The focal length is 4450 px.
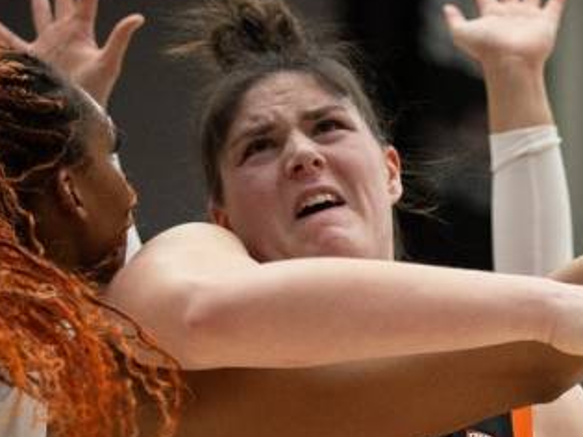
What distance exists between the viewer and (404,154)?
8.18 metres

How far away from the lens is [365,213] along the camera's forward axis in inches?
261

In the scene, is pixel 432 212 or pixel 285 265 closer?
pixel 285 265

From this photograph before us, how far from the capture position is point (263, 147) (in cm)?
668

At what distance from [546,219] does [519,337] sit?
2.44 meters

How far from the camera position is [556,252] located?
7.33 m

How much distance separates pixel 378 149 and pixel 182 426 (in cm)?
157

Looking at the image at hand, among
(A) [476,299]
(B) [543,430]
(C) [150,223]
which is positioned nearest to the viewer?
(A) [476,299]

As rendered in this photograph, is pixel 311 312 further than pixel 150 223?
No

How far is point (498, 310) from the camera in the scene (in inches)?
193

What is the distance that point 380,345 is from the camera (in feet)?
16.3

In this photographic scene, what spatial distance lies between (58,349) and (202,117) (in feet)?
6.49

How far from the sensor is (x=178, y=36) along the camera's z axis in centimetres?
770

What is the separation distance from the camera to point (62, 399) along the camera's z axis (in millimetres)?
5028

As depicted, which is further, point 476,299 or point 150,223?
point 150,223

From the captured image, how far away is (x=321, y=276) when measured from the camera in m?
4.97

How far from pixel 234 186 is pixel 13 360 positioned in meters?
1.74

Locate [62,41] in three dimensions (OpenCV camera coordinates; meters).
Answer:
(-0.39, -0.30, 7.61)

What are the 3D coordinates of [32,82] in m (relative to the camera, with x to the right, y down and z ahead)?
(-0.33, -0.17, 5.59)

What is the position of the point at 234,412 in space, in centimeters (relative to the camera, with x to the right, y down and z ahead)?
(-7, 23, 535)

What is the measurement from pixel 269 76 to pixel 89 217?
129cm

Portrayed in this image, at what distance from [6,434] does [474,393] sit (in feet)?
2.14

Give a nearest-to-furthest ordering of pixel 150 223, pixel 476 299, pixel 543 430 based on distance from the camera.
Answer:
pixel 476 299 < pixel 543 430 < pixel 150 223
